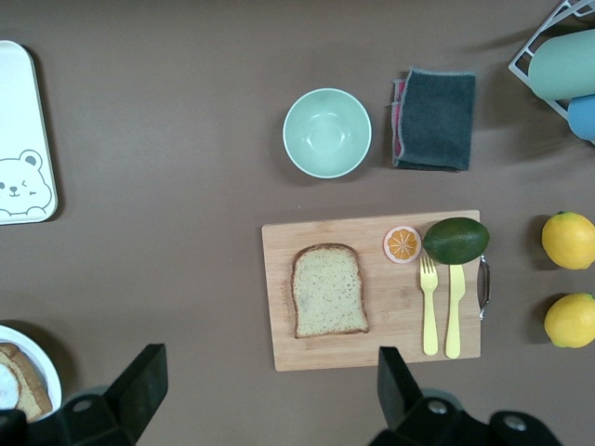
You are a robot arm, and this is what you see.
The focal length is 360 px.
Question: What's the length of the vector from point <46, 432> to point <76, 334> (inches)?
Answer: ~23.3 inches

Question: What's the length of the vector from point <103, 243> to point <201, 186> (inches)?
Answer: ~7.3 inches

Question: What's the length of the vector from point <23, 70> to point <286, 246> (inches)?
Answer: ~18.7 inches

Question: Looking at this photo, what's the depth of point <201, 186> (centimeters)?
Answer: ~55.6 centimeters

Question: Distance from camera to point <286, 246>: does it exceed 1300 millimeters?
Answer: no

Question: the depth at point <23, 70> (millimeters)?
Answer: ~534 millimeters

